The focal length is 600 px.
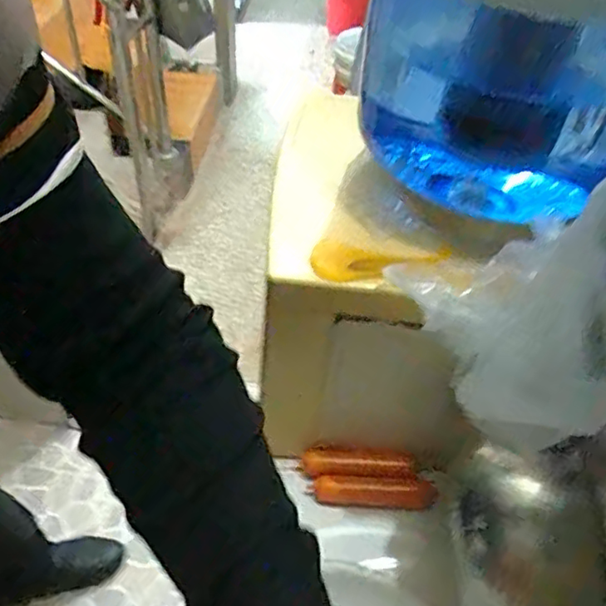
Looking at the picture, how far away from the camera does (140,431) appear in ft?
1.07

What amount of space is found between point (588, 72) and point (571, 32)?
40mm

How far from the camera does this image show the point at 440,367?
1.502 feet

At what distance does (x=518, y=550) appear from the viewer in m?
0.40

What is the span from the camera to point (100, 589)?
118.9 cm

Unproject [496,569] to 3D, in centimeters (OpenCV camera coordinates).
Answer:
(12.8, 17.7, 40.0)

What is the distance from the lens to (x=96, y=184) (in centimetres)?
30.8

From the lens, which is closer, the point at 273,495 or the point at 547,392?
the point at 273,495

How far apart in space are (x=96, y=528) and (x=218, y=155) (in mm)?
1782

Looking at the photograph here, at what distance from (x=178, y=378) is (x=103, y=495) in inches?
43.86

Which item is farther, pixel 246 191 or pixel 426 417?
pixel 246 191

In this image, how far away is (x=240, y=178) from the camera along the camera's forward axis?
2.61 metres

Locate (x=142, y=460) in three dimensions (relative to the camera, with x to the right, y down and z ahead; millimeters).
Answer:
(-87, 85, 325)

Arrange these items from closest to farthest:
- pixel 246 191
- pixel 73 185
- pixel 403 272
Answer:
pixel 73 185
pixel 403 272
pixel 246 191

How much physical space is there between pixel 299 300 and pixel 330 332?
3.8cm

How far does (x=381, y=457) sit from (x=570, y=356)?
0.26m

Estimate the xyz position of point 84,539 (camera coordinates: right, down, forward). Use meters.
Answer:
(-0.454, 0.490, 1.248)

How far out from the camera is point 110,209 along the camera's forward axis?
1.027ft

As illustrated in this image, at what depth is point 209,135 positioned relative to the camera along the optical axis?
2.67m

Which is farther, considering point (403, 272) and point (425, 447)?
point (425, 447)

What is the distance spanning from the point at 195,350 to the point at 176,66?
8.483 feet

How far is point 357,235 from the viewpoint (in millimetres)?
465

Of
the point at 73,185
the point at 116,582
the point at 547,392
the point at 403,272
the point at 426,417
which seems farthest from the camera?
the point at 116,582
